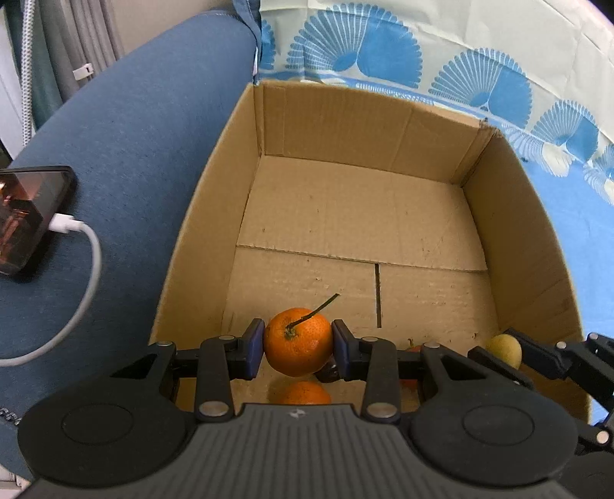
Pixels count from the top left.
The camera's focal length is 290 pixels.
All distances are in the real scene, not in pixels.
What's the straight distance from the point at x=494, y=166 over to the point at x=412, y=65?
The distance is about 12.6 inches.
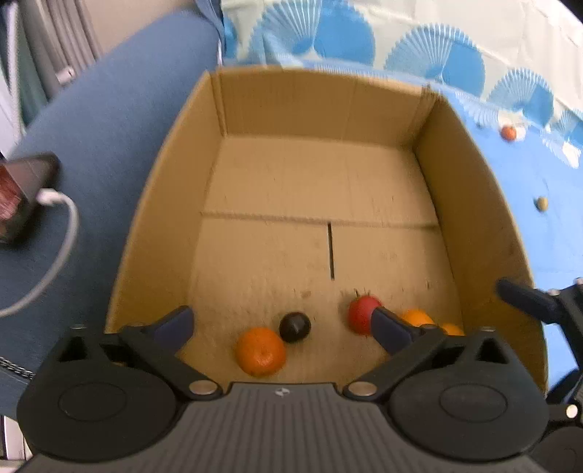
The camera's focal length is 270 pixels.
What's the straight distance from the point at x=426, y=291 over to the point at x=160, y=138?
The distance is about 12.4 inches.
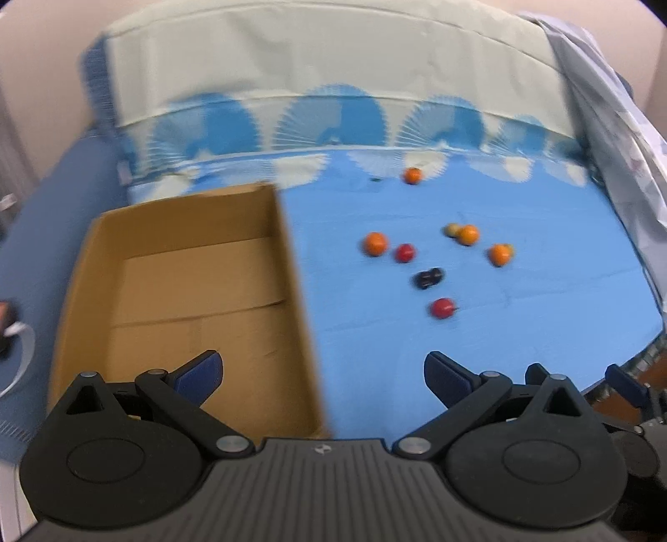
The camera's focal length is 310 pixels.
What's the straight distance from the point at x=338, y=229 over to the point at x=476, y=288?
The distance is about 10.1 inches.
